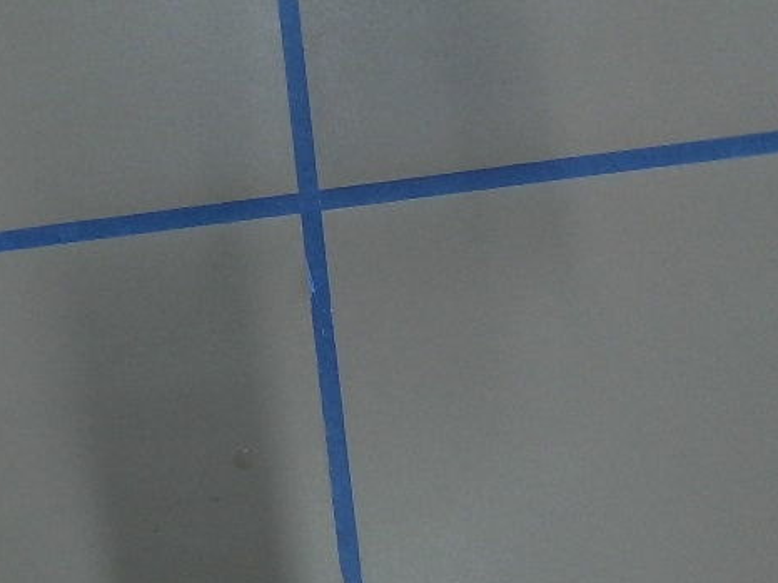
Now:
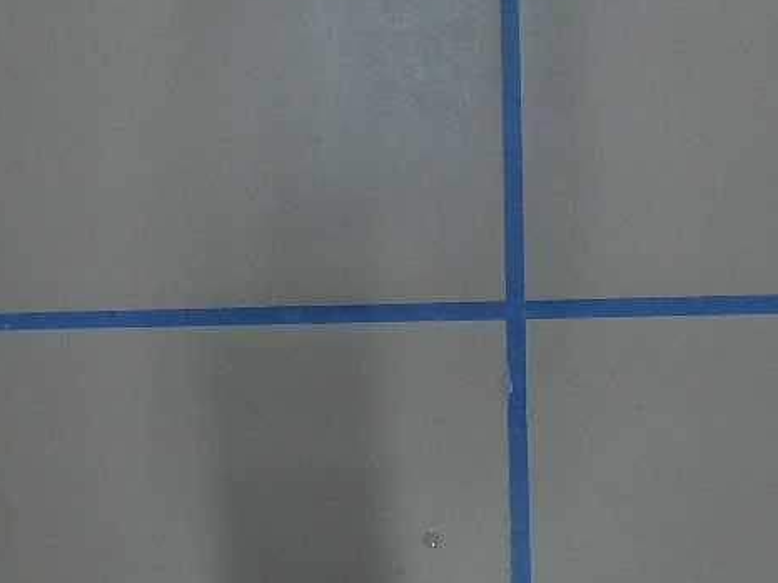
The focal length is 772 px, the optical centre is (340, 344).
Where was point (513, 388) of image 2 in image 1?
[315, 287]
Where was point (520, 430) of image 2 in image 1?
[326, 331]
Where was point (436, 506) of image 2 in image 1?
[245, 424]
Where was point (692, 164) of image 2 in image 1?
[484, 21]
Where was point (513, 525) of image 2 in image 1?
[328, 434]
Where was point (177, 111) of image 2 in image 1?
out of view
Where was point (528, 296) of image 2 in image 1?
[320, 185]
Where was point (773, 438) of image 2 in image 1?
[591, 311]
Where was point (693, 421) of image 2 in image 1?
[507, 302]
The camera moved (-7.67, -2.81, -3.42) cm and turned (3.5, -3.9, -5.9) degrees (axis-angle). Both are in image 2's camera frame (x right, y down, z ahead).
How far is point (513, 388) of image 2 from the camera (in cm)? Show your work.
Same point in image 1: (315, 287)
Lens distortion: small
With the camera's turn undone = (315, 287) rotated by (-3.5, 3.9, 5.9) degrees = (371, 335)
Shift in x = 371 - 513 = -142 px
Pixels from centre = 371 - 340 = 31 px
Depth = (focal length × move right - pixels from centre × move ahead) / shift = (772 × (-7.67) - 31 × (-3.42)) / (-142) = (-5921.24 - (-106.02)) / (-142) = -5815.22 / (-142) = 41.0 cm
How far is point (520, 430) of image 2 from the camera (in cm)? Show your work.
Same point in image 1: (326, 331)
Lens distortion: small
With the camera's turn undone = (326, 331) rotated by (-3.5, 3.9, 5.9) degrees = (377, 379)
Shift in x = 377 - 520 = -143 px
Pixels from centre = 377 - 340 = 37 px
Depth = (focal length × move right - pixels from centre × move ahead) / shift = (772 × (-7.67) - 37 × (-3.42)) / (-143) = (-5921.24 - (-126.54)) / (-143) = -5794.7 / (-143) = 40.5 cm
